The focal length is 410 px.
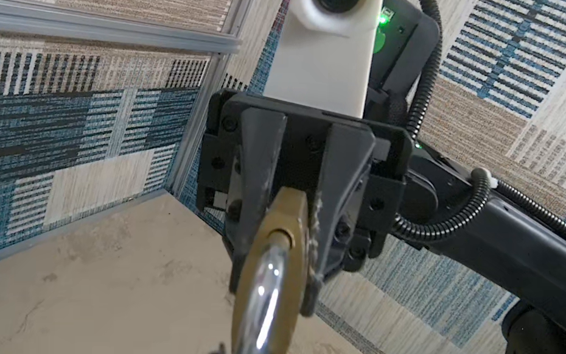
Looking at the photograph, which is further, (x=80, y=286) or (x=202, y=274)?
(x=202, y=274)

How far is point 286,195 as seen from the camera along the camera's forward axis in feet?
0.47

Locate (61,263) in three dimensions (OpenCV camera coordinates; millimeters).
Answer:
(-375, 134, 669)

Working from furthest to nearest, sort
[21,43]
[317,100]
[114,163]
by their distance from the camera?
[114,163] > [21,43] > [317,100]

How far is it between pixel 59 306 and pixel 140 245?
20.5 cm

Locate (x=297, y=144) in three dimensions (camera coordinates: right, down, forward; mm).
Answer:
(5, -15, 191)

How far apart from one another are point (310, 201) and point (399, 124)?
0.388ft

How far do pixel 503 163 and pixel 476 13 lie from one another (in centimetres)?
24.2

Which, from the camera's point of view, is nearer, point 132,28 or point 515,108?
point 132,28

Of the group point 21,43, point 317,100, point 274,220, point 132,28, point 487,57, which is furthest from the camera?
point 487,57

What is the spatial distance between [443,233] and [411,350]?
66.3 centimetres

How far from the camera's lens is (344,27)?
0.17 m

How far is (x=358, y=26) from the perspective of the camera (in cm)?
16.6

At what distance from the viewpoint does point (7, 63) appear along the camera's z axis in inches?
19.95

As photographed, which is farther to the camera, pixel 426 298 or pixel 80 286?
pixel 426 298

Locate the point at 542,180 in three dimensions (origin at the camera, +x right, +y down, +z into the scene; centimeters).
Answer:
(42.3, 0.1, 71.8)

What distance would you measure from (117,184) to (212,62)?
1.074ft

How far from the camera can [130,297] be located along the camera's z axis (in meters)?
0.68

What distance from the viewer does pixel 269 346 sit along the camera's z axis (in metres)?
0.09

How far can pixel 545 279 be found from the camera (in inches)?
13.24

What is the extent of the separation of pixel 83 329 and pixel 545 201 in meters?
0.76

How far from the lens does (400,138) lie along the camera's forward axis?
0.20 meters

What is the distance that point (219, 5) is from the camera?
819 millimetres
